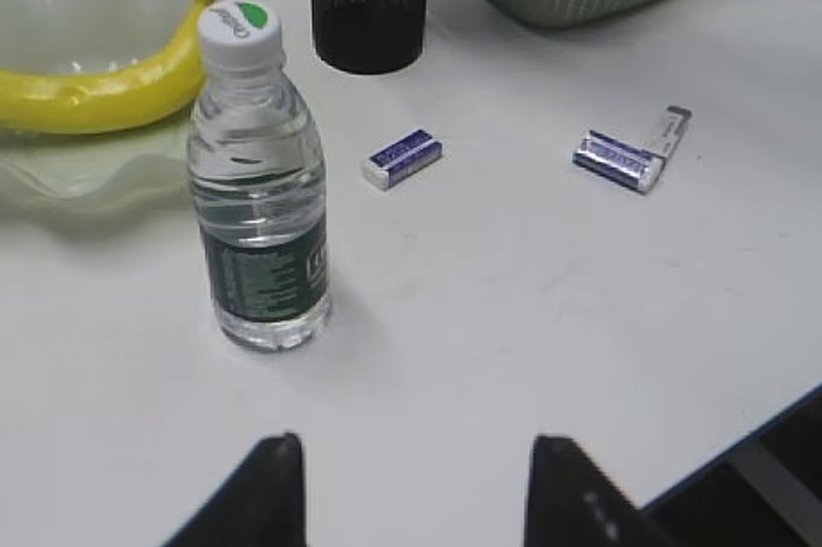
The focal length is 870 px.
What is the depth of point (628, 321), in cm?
45.6
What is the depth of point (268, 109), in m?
0.346
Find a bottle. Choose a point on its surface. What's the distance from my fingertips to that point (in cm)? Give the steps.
Where the fingertips would meet: at (414, 521), depth ≈ 12.0 cm
Bottle: at (259, 207), depth ≈ 36.6 cm
Ahead = object depth - fingertip depth = 36.6 - 12.0 = 24.6 cm
Right of the fingertips ≈ -5.9 cm
Down from the fingertips ≈ -5.9 cm
Total distance = √(ahead² + right² + down²) = √(24.6² + (-5.9)² + (-5.9)²) = 26.0 cm
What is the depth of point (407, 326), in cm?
45.0
